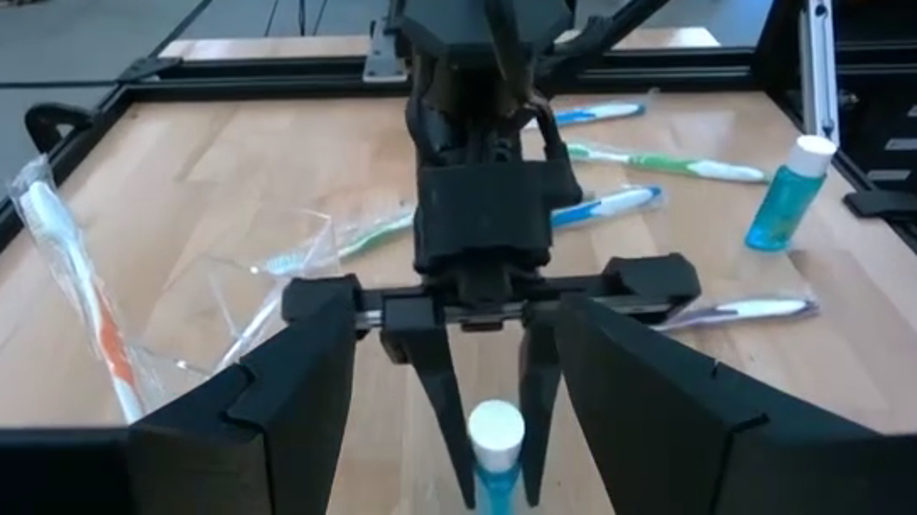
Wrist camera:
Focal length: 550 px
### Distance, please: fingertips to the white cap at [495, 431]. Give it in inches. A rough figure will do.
5

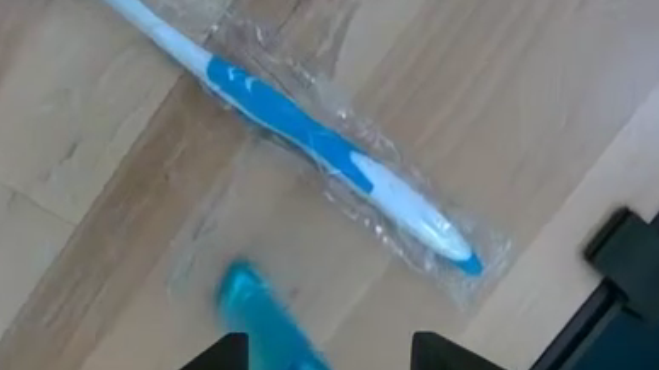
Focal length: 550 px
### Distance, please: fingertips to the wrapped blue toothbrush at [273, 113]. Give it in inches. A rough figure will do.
3

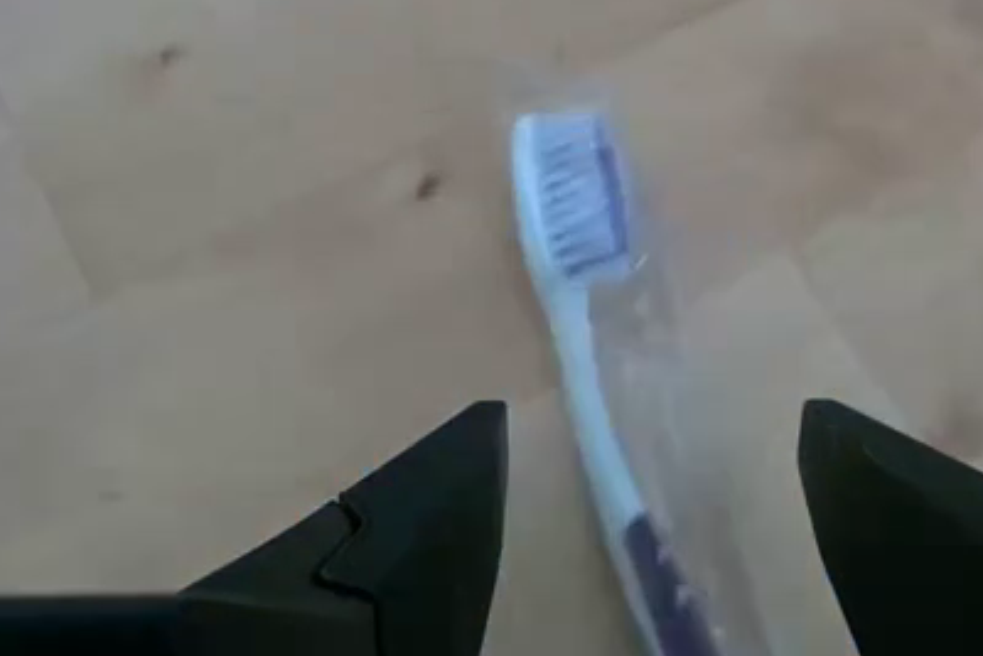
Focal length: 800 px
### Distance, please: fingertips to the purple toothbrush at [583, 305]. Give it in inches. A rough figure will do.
1

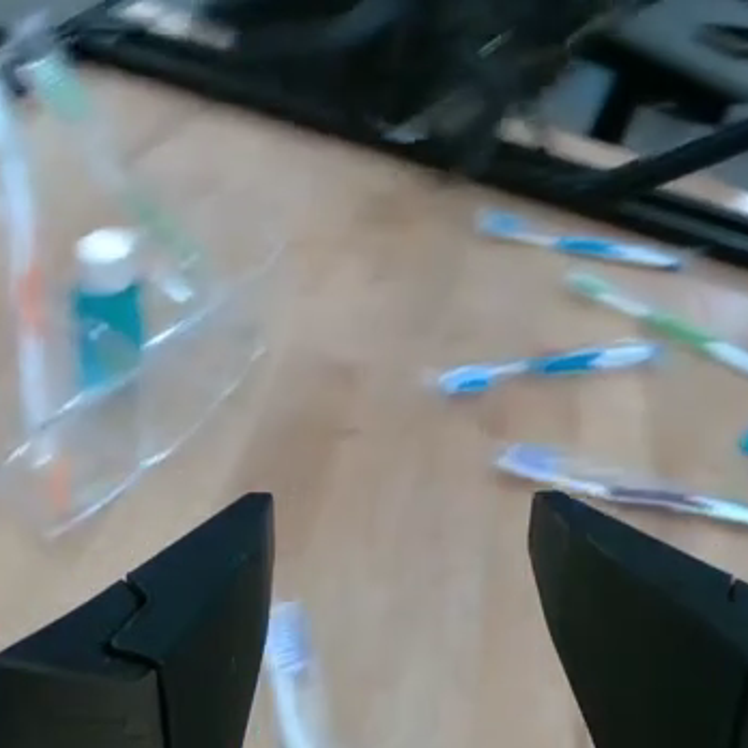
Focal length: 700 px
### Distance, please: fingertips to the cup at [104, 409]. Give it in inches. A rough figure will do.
12

